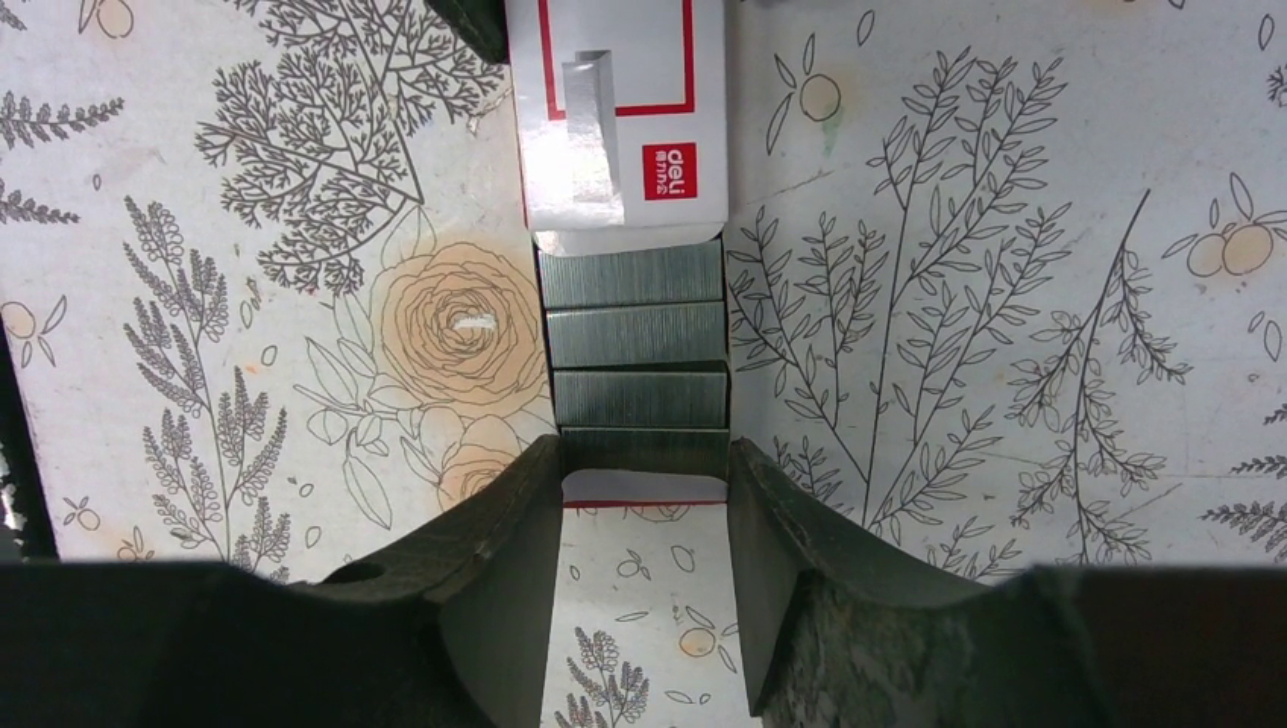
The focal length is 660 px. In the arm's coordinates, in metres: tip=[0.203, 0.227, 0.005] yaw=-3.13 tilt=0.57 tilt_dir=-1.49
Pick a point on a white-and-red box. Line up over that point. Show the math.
White-and-red box: at (613, 59)
Where the gripper would land: (646, 451)
Gap right in the image ~ -0.005 m
Gap up in the image ~ 0.080 m
Image right, in the arm's axes = (cos(yaw), sin(yaw)) = (cos(-3.13), sin(-3.13)) = (-1.000, -0.012)
Image up, in the arm's axes = (-sin(yaw), cos(yaw)) = (0.012, -1.000)
Move = gap right * image right + gap up * image up = -0.005 * (-1.000, -0.012) + 0.080 * (0.012, -1.000) = (0.006, -0.080) m
Goal = tip + move = (0.203, 0.227) + (0.006, -0.080) = (0.209, 0.147) m
Distance to move = sqrt(0.006**2 + (-0.080)**2) = 0.080 m
Lined up before the move (within 0.02 m)? 0.080 >= 0.02, so no
